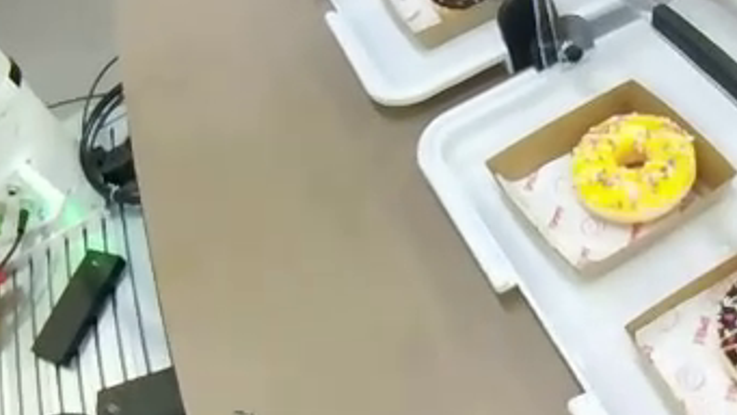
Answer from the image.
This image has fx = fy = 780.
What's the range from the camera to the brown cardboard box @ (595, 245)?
The brown cardboard box @ (595, 245) sits about 0.559 meters away.

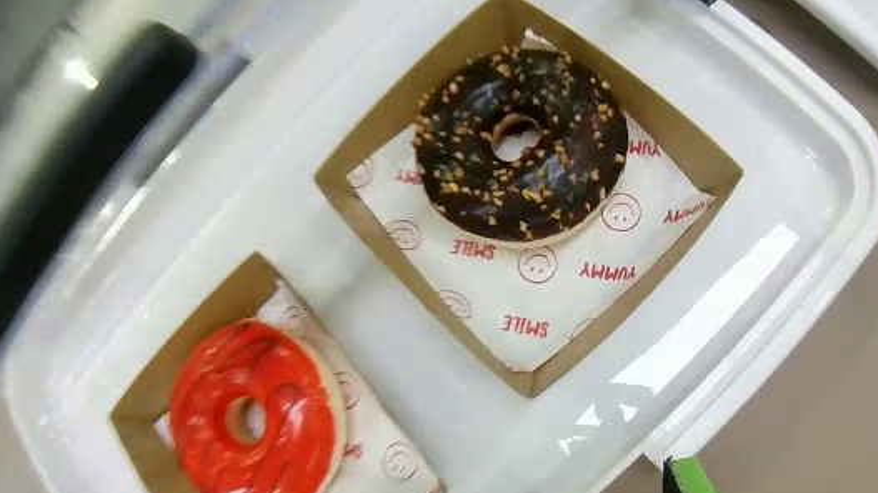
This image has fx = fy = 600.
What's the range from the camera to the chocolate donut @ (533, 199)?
The chocolate donut @ (533, 199) sits about 0.235 meters away.

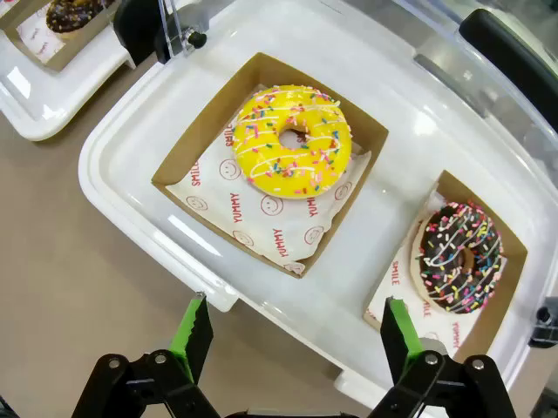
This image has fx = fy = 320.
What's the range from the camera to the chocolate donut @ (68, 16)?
The chocolate donut @ (68, 16) sits about 0.234 meters away.

